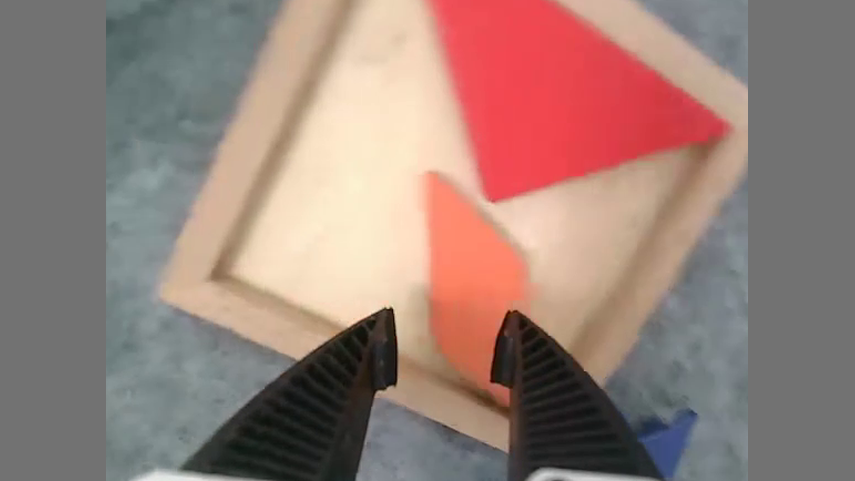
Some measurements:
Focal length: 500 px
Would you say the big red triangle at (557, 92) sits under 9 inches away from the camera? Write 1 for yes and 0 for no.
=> 1
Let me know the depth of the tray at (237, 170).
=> About 5 inches.
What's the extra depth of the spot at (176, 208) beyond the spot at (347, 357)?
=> About 1 inch.
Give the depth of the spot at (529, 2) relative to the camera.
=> About 5 inches.
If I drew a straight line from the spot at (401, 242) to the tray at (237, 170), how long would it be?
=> About 2 inches.
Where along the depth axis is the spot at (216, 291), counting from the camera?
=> About 5 inches.
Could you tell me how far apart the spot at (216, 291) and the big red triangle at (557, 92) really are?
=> About 4 inches.
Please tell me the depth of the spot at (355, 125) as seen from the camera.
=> About 5 inches.
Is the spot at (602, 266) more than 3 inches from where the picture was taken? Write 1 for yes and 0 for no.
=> 1
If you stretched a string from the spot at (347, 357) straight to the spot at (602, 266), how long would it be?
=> About 3 inches.
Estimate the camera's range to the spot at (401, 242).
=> About 5 inches.
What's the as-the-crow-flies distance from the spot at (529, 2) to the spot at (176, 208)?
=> About 4 inches.
